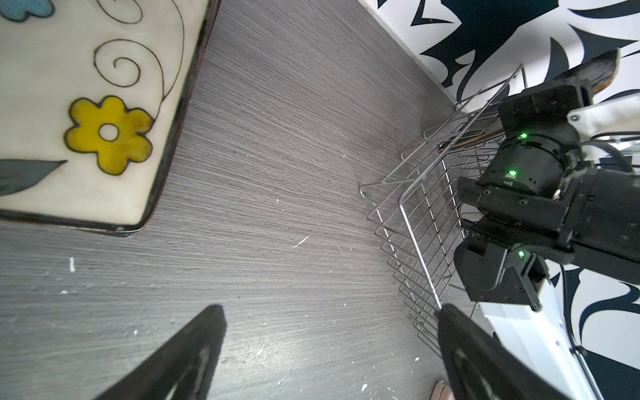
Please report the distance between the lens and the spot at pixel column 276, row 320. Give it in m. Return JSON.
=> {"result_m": 0.25}
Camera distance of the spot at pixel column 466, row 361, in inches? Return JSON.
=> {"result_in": 3}
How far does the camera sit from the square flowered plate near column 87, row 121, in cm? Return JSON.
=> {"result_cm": 15}
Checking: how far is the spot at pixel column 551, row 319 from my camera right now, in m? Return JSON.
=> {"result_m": 0.20}
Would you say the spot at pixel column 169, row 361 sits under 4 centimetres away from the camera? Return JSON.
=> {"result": false}
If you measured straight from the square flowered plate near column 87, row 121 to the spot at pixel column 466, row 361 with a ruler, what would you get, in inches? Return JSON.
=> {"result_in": 10}
